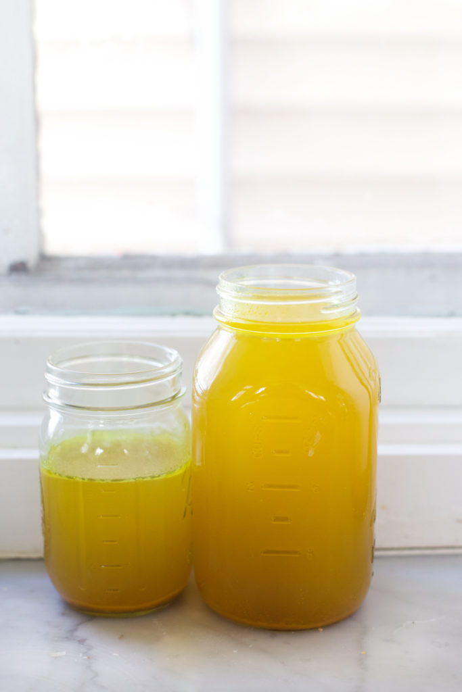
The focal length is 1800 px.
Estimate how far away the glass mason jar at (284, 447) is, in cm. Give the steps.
Opposite edges: (284, 266), (284, 629)
Actual span ≈ 17.9 cm
Apparent span = 629 - 266 = 363 px
Depth = focal length · actual span / apparent span = 1800 · 17.9 / 363 = 88.8 cm
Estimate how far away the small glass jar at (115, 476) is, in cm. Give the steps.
Opposite edges: (115, 340), (115, 614)
Actual span ≈ 13.8 cm
Apparent span = 614 - 340 = 274 px
Depth = focal length · actual span / apparent span = 1800 · 13.8 / 274 = 90.7 cm
